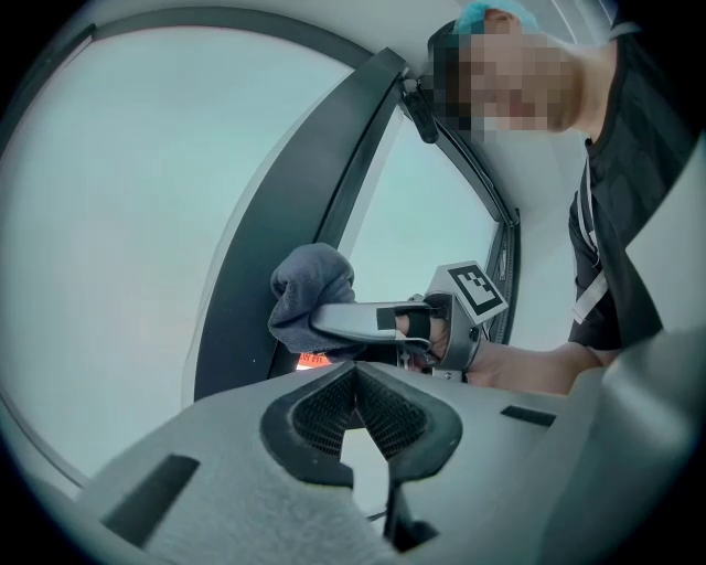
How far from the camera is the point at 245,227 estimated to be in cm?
14.0

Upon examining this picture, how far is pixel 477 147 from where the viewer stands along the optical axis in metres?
0.416

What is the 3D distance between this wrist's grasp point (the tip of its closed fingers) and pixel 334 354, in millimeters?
52

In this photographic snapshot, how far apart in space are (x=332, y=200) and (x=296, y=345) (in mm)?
173

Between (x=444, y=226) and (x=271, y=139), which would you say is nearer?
(x=271, y=139)

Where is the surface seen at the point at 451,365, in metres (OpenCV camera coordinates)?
(0.084, 0.073, 0.122)

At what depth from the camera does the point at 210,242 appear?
28.0cm

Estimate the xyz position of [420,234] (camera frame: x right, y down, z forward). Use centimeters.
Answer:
(21.6, -15.1, 50.7)

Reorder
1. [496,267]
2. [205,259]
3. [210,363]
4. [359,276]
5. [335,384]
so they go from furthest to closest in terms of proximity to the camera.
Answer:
[496,267]
[359,276]
[205,259]
[210,363]
[335,384]

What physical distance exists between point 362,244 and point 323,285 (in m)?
0.300

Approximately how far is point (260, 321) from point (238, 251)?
73 mm

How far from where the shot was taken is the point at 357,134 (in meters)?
0.197

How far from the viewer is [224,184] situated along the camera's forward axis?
0.271 m

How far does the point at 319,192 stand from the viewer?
176 millimetres

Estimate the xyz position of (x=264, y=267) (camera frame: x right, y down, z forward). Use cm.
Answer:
(-8.8, -1.3, 15.2)

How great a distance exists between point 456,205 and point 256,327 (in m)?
0.735

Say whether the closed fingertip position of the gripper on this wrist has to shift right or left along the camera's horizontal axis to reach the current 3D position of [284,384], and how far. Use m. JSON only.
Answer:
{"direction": "left", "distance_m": 0.044}

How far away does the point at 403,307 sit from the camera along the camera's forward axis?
5.52 inches

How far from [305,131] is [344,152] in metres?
0.058

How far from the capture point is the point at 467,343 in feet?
0.388

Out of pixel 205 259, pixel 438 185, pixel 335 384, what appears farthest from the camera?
pixel 438 185

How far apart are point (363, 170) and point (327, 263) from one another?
0.590ft

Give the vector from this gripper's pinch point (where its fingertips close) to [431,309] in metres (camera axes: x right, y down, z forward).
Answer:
(0.063, -0.028, 0.033)

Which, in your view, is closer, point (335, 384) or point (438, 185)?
point (335, 384)

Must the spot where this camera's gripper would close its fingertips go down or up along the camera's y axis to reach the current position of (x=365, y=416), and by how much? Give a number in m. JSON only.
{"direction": "down", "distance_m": 0.038}

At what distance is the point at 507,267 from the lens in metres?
0.650

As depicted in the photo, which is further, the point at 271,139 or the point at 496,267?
the point at 496,267
